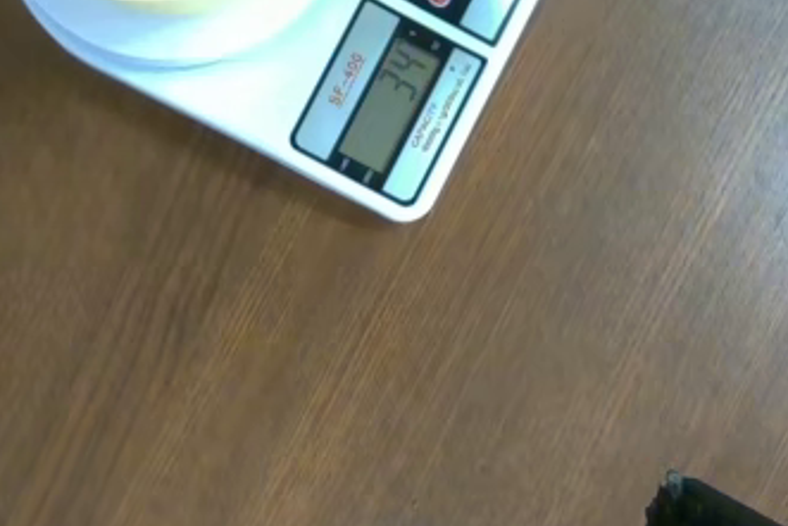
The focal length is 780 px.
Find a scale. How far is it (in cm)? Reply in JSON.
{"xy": [341, 72], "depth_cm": 30.6}
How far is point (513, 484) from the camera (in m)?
0.309
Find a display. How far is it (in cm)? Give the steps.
Pixel: (401, 84)
Edge pixels: (360, 161), (420, 48)
Size in pixels = sqrt((420 - 360)^2 + (161 - 48)^2) = 128 px
True size ≈ 5.2 cm
Distance = focal length * true size / size in pixels = 780 * 5.2 / 128 = 31.7 cm
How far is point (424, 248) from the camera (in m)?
0.319
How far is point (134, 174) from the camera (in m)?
0.330
